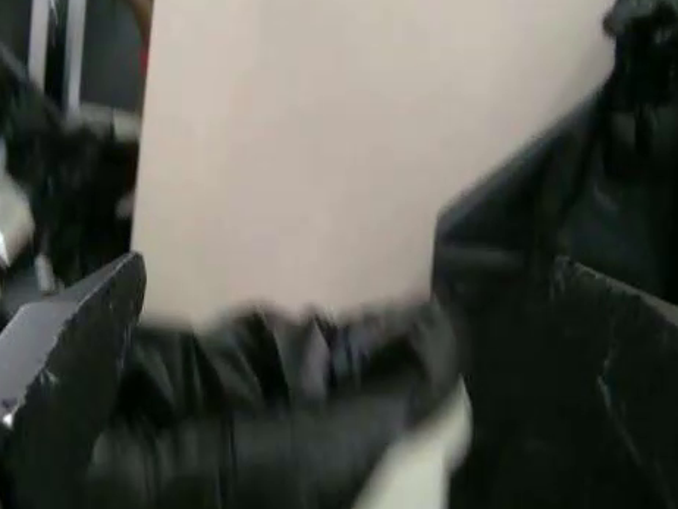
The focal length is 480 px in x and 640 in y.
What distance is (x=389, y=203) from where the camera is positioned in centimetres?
51.4

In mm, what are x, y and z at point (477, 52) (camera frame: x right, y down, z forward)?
(132, -146, 472)

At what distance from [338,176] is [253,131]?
130mm

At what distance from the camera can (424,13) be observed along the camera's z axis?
19.47 inches

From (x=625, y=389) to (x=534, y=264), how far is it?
1.097 feet

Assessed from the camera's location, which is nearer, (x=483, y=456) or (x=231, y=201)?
(x=483, y=456)

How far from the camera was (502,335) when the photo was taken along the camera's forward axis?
427 mm

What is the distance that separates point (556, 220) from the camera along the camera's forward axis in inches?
16.43

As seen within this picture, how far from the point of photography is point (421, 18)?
1.628 ft

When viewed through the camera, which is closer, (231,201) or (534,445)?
(534,445)

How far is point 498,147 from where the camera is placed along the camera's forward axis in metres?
0.46

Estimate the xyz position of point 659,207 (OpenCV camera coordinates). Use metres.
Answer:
(0.250, -0.028, 0.395)

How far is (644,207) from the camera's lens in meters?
0.40

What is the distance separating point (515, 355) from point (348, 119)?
0.25 meters

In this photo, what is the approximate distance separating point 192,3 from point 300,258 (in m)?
0.31

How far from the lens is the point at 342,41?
0.54 meters

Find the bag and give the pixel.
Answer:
(269, 418)
